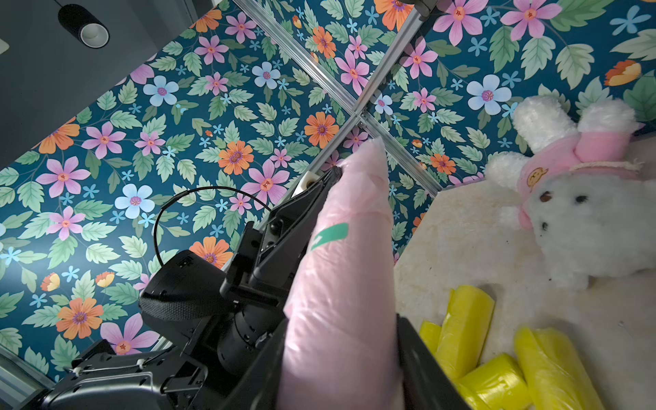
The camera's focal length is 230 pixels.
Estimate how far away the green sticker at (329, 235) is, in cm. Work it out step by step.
True size ≈ 1.7 cm
Edge pixels: (312, 242), (348, 228)
Size in the image = √((348 - 312)² + (242 - 228)²) = 39 px
Distance = focal length × true size / size in the image = 230 × 1.7 / 39 = 10.0 cm
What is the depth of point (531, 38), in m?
0.382
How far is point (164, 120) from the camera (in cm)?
64.2
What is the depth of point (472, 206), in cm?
58.3
